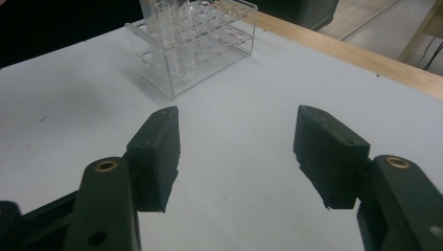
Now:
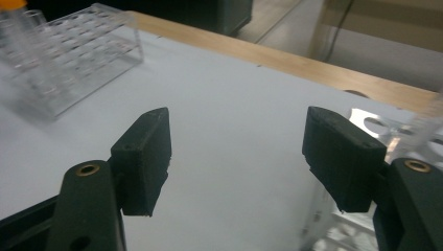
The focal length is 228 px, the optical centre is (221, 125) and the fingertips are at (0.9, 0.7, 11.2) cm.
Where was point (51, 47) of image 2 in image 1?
[185, 30]
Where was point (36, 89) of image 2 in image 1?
[166, 68]
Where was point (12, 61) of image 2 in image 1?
[154, 40]
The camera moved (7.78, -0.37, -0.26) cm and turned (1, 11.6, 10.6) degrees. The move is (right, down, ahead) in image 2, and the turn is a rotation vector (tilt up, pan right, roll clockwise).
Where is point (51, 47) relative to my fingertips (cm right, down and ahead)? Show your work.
In image 1: (185, 30)
Lens distortion: small
Corrected for the turn = (185, 30) rotated by (-1, -11.6, -10.6) degrees = (118, 42)
Parallax in x = 118 - 51 = 67 px
Pixels from centre = 118 - 221 = -103 px
Depth = (focal length * move right - pixels from centre * move ahead) / parallax = (228 * 7.78 - (-103) * (-0.26)) / 67 = (1773.84 - 26.78) / 67 = 1747.06 / 67 = 26.1 cm
Right of the camera ≈ -19.7 cm
Down from the camera ≈ -9.0 cm
Offset = (right, down, depth) - fingertips = (-19.7, -9.0, 26.1) - (0.9, 0.7, 11.2) = (-20.6, -9.7, 14.9) cm
Between the fingers? no
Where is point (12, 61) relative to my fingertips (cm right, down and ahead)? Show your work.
In image 1: (154, 40)
Lens distortion: small
Corrected for the turn = (154, 40) rotated by (-1, -11.6, -10.6) degrees = (85, 56)
Parallax in x = 85 - 12 = 73 px
Pixels from centre = 85 - 221 = -136 px
Depth = (focal length * move right - pixels from centre * move ahead) / parallax = (228 * 7.78 - (-136) * (-0.26)) / 73 = (1773.84 - 35.36) / 73 = 1738.48 / 73 = 23.8 cm
Right of the camera ≈ -22.1 cm
Down from the camera ≈ -6.7 cm
Offset = (right, down, depth) - fingertips = (-22.1, -6.7, 23.8) - (0.9, 0.7, 11.2) = (-23.0, -7.4, 12.6) cm
Between the fingers? no
